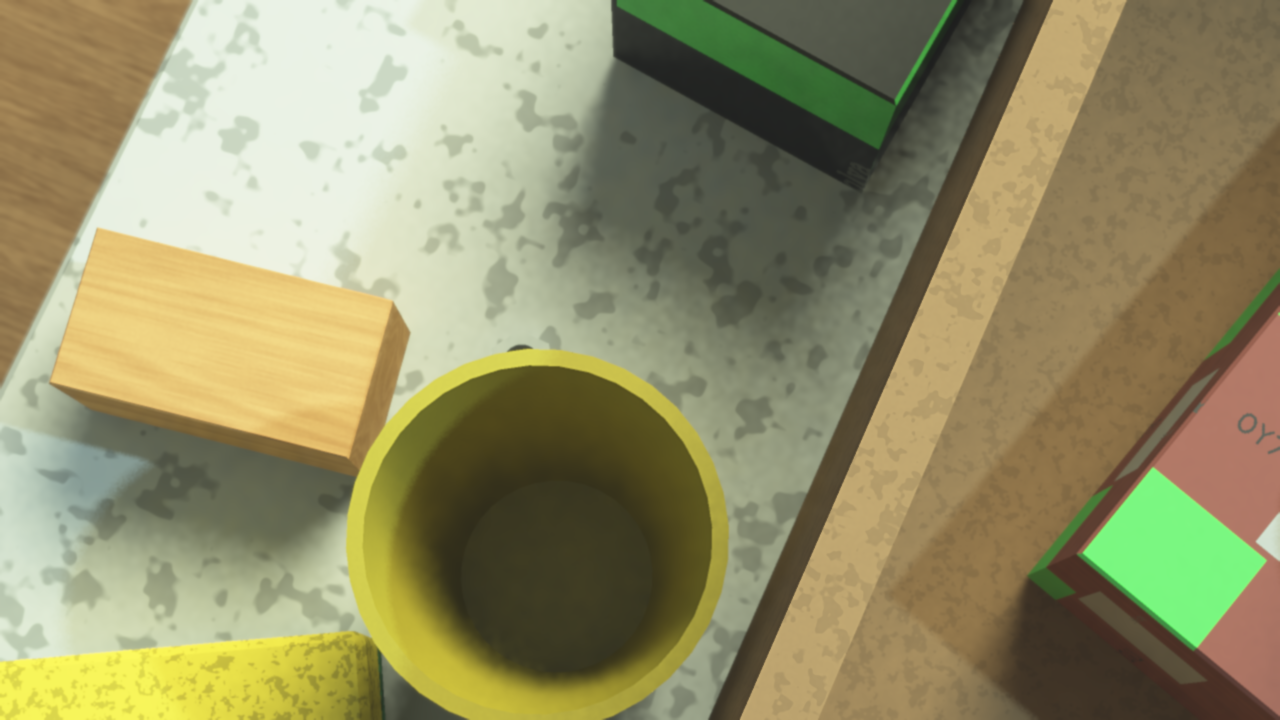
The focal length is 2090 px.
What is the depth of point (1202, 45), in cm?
48.2
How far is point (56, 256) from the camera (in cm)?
138.6
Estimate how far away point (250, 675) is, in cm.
43.0
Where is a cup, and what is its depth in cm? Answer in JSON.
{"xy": [537, 538], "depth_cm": 46.0}
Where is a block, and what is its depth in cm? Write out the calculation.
Pixel: (231, 352)
Endpoints: (71, 312), (393, 393)
Apparent size = sqrt((393 - 71)**2 + (393 - 312)**2) = 332 px
Physical size ~ 7.0 cm
Depth = focal length * physical size / apparent size = 2090 * 7.0 / 332 = 44.1 cm
